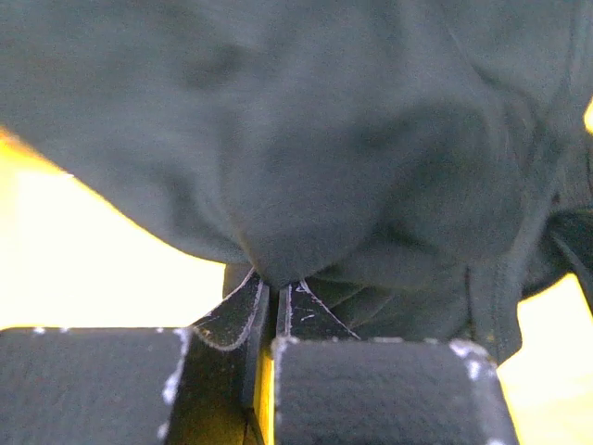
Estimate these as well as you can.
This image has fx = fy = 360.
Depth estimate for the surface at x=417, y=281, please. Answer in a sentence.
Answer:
It's about 0.167m away.
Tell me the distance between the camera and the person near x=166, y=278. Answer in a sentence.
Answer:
This image doesn't seem to have a person in it.
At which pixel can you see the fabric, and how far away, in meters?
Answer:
x=306, y=185, 0.141m
